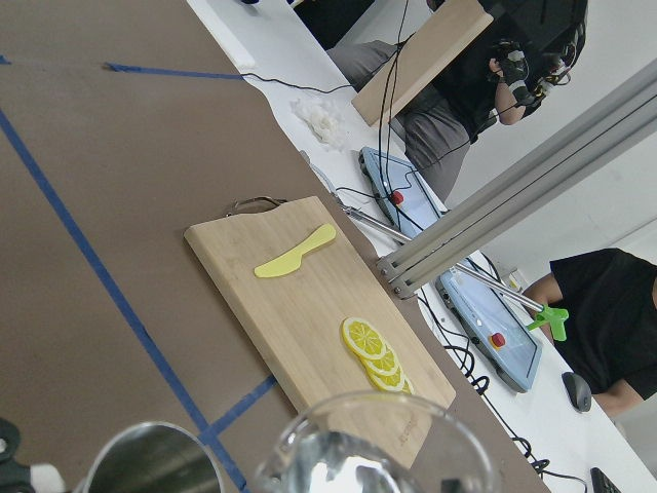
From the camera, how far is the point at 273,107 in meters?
1.006

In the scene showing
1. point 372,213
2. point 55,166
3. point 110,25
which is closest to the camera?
point 55,166

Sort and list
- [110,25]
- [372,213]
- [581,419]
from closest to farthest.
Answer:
[110,25], [372,213], [581,419]

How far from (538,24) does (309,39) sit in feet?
2.061

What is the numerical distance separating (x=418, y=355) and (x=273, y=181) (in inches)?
11.89

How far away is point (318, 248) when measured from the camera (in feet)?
1.964

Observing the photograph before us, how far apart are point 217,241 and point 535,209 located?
0.373m

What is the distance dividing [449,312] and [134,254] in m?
0.724

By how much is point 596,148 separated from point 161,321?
48.7 centimetres

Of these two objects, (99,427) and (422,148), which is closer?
(99,427)

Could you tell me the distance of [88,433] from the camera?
32.5 centimetres

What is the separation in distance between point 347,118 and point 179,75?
65.7 cm

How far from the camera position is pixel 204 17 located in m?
1.006

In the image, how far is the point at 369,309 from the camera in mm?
600

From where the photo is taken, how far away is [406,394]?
1.709 ft

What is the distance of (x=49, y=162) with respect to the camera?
1.401 ft

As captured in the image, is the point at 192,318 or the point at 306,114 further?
the point at 306,114

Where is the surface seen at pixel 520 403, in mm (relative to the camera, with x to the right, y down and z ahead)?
(401, 332, 995)

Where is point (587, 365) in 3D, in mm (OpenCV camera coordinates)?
(845, 394, 1554)

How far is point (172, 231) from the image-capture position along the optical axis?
1.572 feet

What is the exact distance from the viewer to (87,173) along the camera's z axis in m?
0.448

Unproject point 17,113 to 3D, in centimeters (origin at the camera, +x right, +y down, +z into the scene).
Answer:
(-28.6, -12.0, 43.3)

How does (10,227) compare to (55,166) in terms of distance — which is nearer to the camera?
(10,227)
